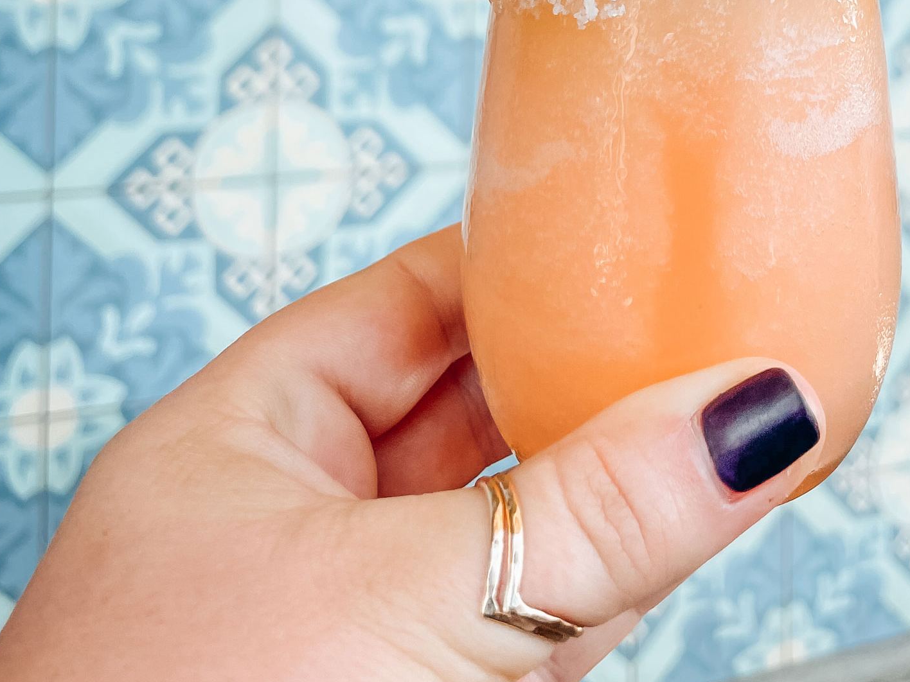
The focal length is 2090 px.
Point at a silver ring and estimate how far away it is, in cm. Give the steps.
Position in the image: (511, 569)
Edge pixels: (488, 476), (535, 635)
Size in pixels = √((535 - 488)² + (635 - 476)²) = 166 px
Actual size ≈ 2.3 cm
Depth = focal length × actual size / size in pixels = 2090 × 2.3 / 166 = 29.0 cm
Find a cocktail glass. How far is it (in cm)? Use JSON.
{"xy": [680, 158], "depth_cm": 30.2}
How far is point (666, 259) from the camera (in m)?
0.30
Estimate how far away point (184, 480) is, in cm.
31.5
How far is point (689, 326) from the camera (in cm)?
30.2
